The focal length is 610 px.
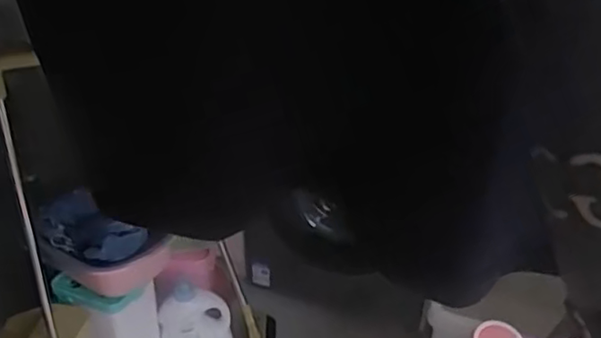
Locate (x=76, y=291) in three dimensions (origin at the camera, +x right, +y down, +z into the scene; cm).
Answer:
(-52.4, 29.1, 145.3)

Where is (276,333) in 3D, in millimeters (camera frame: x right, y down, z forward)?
(-68, 480, 1759)

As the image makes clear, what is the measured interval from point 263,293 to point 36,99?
84.2cm

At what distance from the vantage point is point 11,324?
1.466 m

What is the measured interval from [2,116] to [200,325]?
2.473 feet

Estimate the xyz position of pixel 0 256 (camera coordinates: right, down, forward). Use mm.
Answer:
(-702, 209, 1462)

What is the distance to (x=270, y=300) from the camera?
185.1 centimetres

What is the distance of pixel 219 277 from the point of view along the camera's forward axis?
187.8cm

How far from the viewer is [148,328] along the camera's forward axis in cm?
150.7

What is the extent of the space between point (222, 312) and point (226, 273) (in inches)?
7.47

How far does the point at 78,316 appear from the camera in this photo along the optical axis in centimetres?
142.9

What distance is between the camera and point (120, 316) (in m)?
1.465

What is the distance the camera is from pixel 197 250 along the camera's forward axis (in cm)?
170.2

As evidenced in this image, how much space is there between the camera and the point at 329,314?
1.791m

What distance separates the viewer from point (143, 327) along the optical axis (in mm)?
1500
